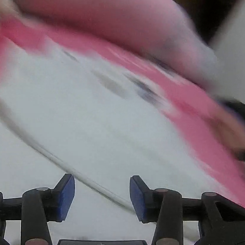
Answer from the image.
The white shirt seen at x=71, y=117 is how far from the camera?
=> 33.0cm
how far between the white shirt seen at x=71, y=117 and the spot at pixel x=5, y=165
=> 14.6cm
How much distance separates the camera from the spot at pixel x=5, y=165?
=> 20.0cm
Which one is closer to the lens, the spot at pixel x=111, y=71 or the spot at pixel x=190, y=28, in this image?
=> the spot at pixel x=111, y=71
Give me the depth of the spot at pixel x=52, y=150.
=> 25.7cm
